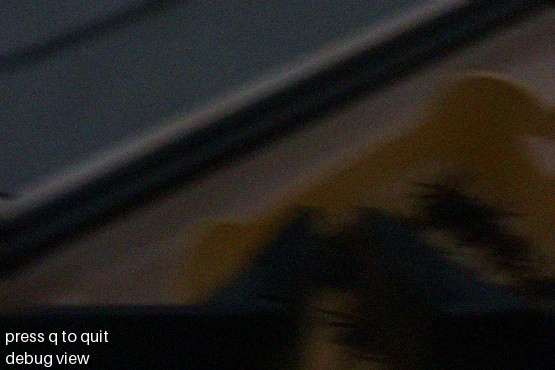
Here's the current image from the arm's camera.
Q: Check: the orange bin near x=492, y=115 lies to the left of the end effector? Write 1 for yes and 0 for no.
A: 0
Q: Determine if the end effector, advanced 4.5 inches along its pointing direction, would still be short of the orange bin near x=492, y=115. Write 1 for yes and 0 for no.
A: 0
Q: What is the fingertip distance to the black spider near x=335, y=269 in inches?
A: 2.9 inches
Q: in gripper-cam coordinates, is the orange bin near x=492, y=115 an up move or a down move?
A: Up
